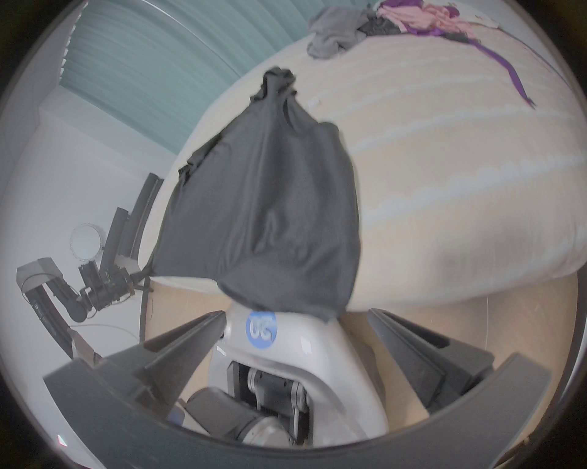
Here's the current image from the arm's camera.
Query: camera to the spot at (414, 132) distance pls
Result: around 11.0 cm
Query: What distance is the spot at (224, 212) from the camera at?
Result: around 22.7 cm
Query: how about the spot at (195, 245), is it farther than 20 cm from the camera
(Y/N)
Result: Y
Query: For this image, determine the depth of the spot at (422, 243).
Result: around 9.3 cm
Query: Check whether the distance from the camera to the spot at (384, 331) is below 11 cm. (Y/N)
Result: Y
